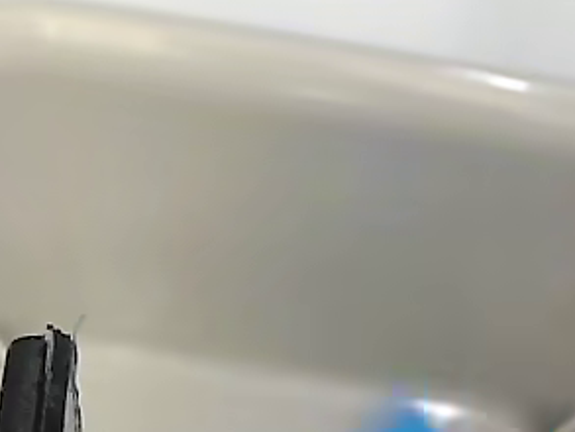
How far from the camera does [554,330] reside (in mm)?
261

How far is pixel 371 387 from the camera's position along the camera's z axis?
11.34 inches

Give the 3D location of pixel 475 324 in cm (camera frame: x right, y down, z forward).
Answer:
(3.8, 2.2, 26.8)

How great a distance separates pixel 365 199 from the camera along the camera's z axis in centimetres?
24.0

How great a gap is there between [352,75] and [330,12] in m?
0.118

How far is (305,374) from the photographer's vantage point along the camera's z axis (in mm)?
288

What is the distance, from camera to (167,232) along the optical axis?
25.5cm

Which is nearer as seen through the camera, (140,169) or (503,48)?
(140,169)

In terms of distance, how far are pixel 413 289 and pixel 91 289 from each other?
0.065m

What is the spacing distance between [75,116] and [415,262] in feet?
0.227

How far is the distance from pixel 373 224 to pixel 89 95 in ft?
0.187

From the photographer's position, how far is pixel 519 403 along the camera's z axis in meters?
0.285

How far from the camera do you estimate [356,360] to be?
0.929ft

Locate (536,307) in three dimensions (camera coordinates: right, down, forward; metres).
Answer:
(0.048, 0.018, 0.258)

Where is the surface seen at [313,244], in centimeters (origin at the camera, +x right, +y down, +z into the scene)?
(0.5, 0.5, 25.2)

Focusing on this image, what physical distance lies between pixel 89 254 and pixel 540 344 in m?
0.091

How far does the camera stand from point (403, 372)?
285 millimetres

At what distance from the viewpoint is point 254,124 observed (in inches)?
8.96

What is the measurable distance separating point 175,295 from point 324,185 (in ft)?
0.163

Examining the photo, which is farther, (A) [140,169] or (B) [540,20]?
(B) [540,20]
